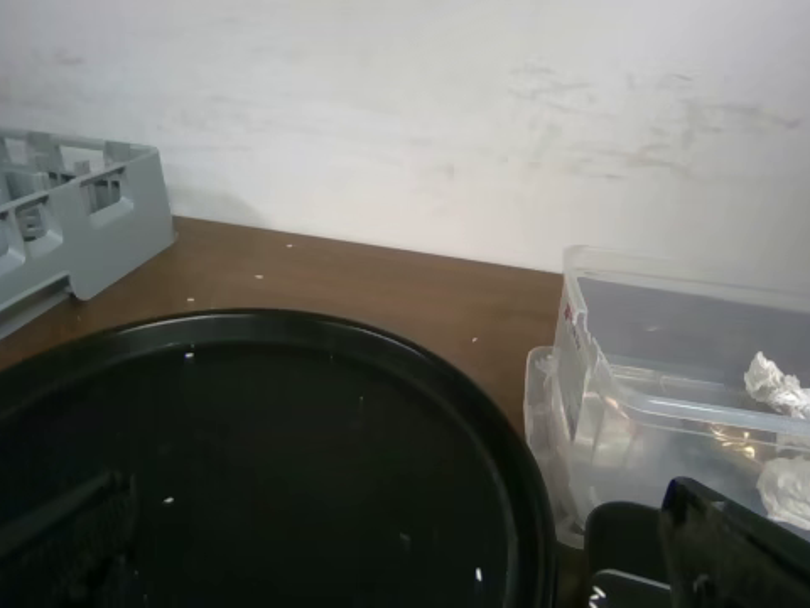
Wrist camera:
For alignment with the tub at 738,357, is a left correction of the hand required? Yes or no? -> No
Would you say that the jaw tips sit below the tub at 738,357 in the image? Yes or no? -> Yes
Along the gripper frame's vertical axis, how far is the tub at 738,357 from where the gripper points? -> Down: 14.4 centimetres
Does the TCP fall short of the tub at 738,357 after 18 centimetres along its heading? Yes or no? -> Yes
